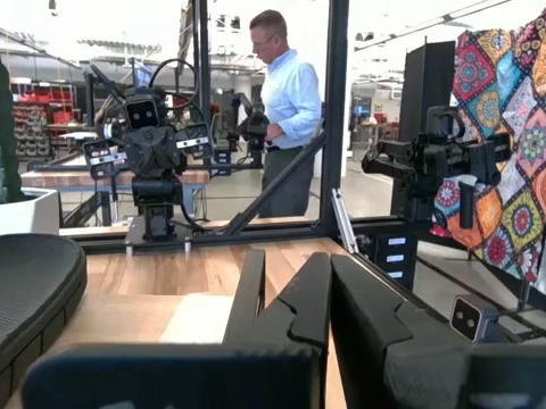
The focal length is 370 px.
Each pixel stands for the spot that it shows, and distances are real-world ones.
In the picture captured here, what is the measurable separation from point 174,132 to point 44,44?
16.777ft

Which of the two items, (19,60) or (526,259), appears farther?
(19,60)

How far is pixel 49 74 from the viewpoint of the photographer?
4.875m

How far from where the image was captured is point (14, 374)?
0.491 ft

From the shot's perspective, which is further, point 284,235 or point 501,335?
point 284,235

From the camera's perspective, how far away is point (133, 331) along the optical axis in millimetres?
199

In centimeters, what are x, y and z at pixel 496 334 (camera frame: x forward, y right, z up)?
(38.8, 24.9, -14.5)

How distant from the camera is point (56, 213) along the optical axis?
57.8cm

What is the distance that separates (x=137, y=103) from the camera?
0.617 m

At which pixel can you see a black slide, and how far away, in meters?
(3, 285), 0.191 meters

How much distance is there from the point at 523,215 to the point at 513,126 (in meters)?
0.556

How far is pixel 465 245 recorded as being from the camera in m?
2.729

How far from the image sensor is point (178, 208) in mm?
789

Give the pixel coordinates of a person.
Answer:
(289, 103)

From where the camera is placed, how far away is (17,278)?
0.198m

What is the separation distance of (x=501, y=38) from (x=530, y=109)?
60.1 cm

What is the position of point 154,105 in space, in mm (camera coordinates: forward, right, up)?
(618, -193, 163)

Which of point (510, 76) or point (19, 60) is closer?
point (510, 76)

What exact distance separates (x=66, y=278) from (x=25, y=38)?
18.428 feet
